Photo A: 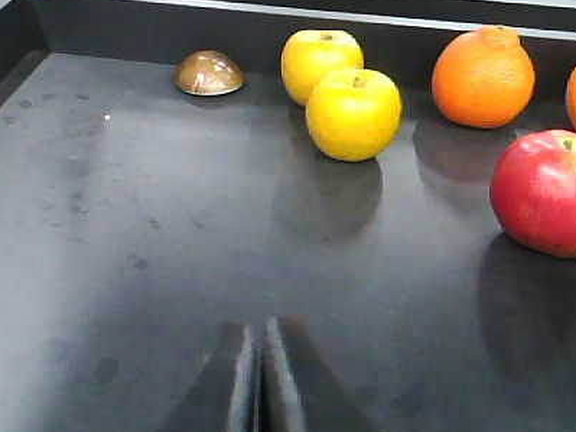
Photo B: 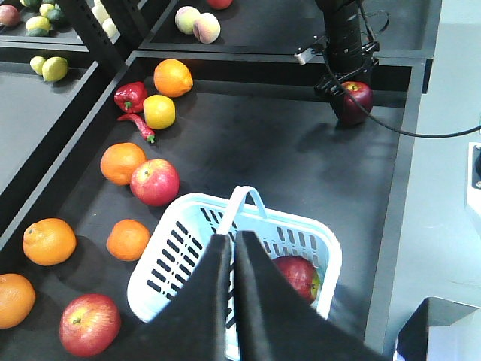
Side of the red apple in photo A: right.
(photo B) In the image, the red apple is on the left.
